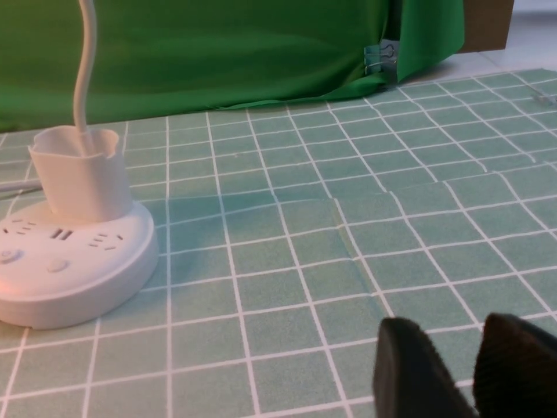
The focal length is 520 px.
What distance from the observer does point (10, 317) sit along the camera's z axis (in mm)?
338

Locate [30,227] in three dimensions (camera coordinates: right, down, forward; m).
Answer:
(-0.187, 0.014, 0.387)

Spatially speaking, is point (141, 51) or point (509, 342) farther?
point (141, 51)

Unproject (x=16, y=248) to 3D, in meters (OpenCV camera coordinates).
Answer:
(-0.187, 0.028, 0.365)

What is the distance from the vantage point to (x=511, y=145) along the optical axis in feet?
1.734

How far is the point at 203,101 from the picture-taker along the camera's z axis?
0.624 metres

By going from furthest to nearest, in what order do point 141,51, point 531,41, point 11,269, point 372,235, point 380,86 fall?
1. point 531,41
2. point 380,86
3. point 141,51
4. point 372,235
5. point 11,269

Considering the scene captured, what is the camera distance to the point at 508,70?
693 mm

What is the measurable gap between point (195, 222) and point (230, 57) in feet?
0.820

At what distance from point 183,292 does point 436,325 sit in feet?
0.556

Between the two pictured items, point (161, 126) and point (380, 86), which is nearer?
point (161, 126)

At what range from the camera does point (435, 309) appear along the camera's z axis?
13.71 inches

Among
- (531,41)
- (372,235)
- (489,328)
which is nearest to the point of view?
(489,328)

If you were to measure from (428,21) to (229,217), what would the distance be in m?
0.389

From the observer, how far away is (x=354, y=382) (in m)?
0.302

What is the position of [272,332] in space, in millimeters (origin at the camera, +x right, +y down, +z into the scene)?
(-4, 79, 335)

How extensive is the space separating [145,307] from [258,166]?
8.11 inches

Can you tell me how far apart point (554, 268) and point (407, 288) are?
0.340 ft

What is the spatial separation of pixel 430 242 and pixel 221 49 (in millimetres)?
335

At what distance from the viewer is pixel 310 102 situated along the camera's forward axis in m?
0.639

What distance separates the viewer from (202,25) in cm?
58.2

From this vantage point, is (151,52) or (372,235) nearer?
(372,235)

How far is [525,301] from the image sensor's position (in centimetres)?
35.3
